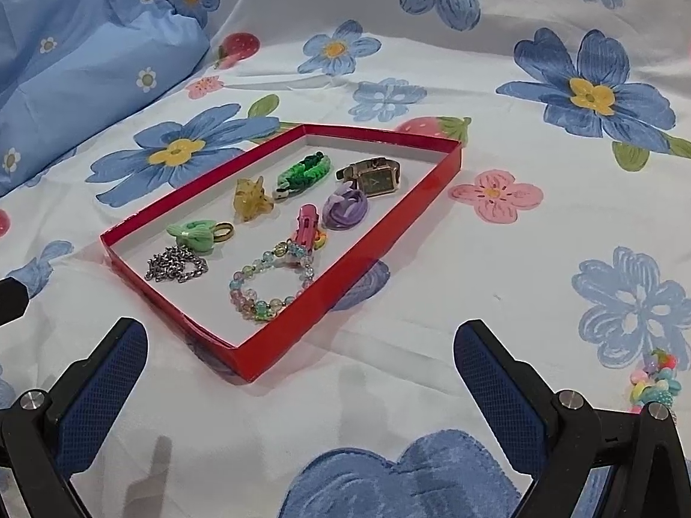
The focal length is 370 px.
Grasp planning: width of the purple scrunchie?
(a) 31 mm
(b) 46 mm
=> (a) 31 mm
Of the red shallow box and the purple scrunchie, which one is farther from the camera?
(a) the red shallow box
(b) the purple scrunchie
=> (a) the red shallow box
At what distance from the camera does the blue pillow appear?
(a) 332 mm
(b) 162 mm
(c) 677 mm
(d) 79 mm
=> (c) 677 mm
